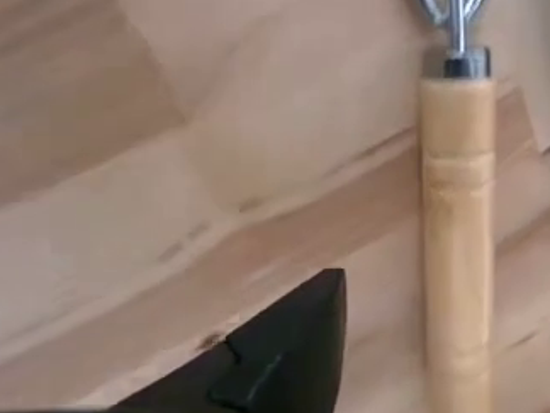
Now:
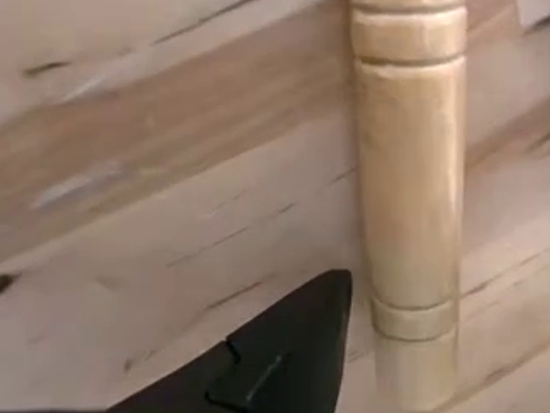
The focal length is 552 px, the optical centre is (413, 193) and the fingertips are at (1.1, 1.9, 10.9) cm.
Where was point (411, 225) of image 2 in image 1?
[457, 291]
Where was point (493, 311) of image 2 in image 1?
[536, 358]
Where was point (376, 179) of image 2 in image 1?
[434, 262]
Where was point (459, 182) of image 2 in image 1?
[491, 257]
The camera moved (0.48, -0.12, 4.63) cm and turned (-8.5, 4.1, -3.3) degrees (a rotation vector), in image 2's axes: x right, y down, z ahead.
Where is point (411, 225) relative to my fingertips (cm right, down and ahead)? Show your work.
Same point in image 1: (457, 291)
Lens distortion: small
With the camera's turn undone = (457, 291) rotated by (8.5, -4.1, 3.3) degrees = (414, 209)
Disparity in y = 209 - 225 = -16 px
Pixels from centre = 209 - 193 = 16 px
Depth = (focal length * move down - pixels from centre * move ahead) / disparity = (552 * (-0.12) - 16 * 4.63) / (-16) = (-66.24 - 74.08) / (-16) = -140.32 / (-16) = 8.8 cm
Right of the camera = (x - centre x) * depth / focal length = (411 - 413) * 8.8 / 552 = 0.0 cm
Down from the camera = (y - centre y) * depth / focal length = (225 - 193) * 8.8 / 552 = 0.5 cm
From the fingertips = (right, down, depth) - fingertips = (0.0, 0.5, 8.8) - (1.1, 1.9, 10.9) = (-1.1, -1.4, -2.1) cm
Between the fingers? no
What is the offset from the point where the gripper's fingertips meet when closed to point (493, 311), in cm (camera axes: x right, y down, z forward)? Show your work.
Same point in image 1: (536, 358)
Lens distortion: small
With the camera's turn undone = (536, 358) rotated by (8.5, -4.1, 3.3) degrees = (485, 276)
Disparity in y = 276 - 311 = -35 px
Pixels from centre = 276 - 193 = 83 px
Depth = (focal length * move down - pixels from centre * move ahead) / disparity = (552 * (-0.12) - 83 * 4.63) / (-35) = (-66.24 - 384.29) / (-35) = -450.53 / (-35) = 12.9 cm
Right of the camera = (x - centre x) * depth / focal length = (493 - 413) * 12.9 / 552 = 1.9 cm
Down from the camera = (y - centre y) * depth / focal length = (311 - 193) * 12.9 / 552 = 2.8 cm
From the fingertips = (right, down, depth) - fingertips = (1.9, 2.8, 12.9) - (1.1, 1.9, 10.9) = (0.8, 0.9, 2.0) cm
Between the fingers? no
